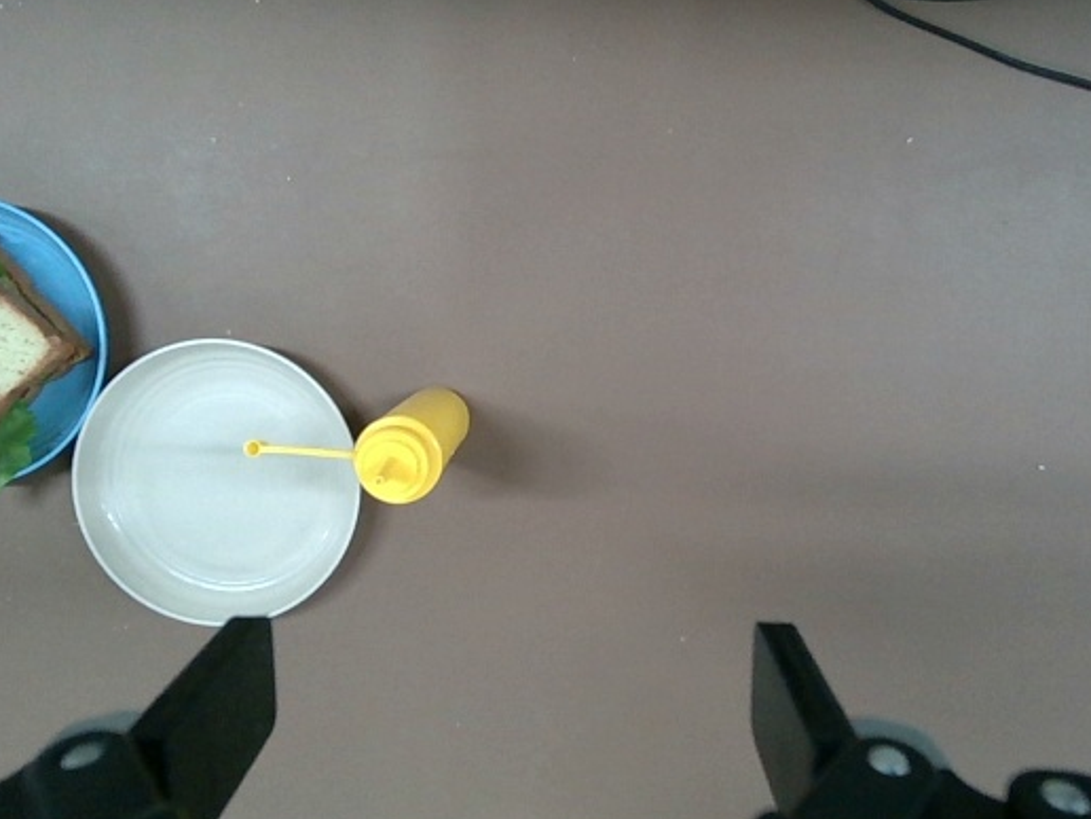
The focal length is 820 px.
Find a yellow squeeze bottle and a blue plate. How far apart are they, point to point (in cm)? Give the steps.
Yellow squeeze bottle: at (402, 456), depth ≈ 43.3 cm
Blue plate: at (64, 403), depth ≈ 56.5 cm
Gap across the image ≈ 26.5 cm
Depth gap = 56.5 - 43.3 = 13.2 cm
Straight-line distance = √(gap across the image² + depth gap²) = √(26.5² + 13.2²) = 29.6 cm
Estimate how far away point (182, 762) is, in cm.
11.5
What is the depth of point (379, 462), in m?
0.431
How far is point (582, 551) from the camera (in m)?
0.581
